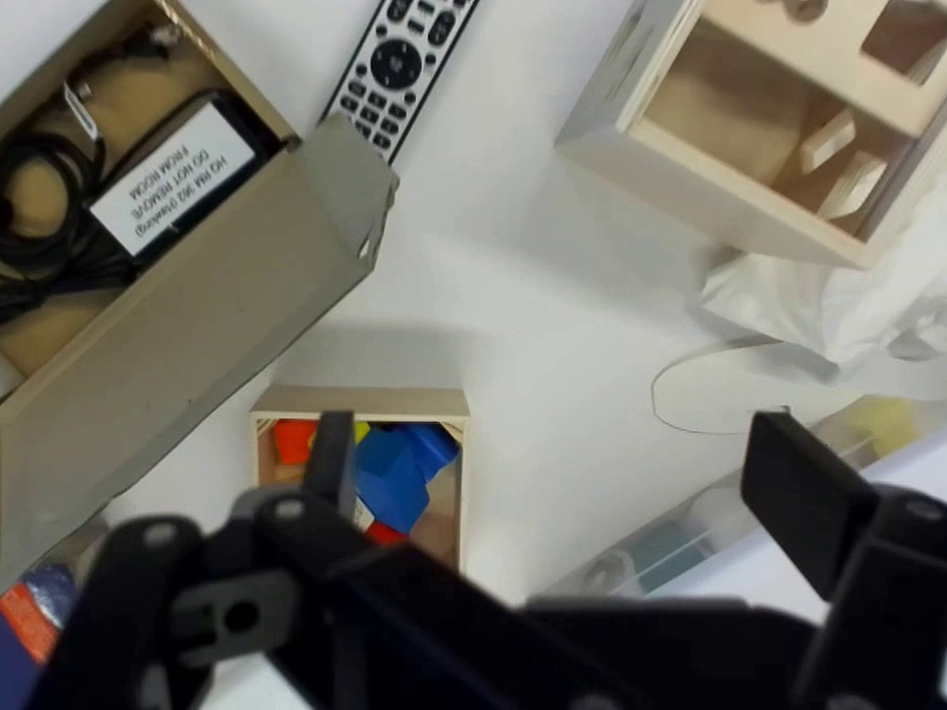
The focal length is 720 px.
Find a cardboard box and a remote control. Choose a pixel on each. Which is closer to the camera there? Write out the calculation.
Cardboard box: pixel (170, 366), depth ≈ 34.3 cm
Remote control: pixel (396, 64), depth ≈ 43.2 cm
Comparison: 34.3 < 43.2
Answer: cardboard box
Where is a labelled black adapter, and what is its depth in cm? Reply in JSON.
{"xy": [172, 177], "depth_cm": 41.9}
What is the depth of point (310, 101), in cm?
45.0
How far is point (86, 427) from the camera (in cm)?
35.7
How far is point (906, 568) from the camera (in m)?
0.094
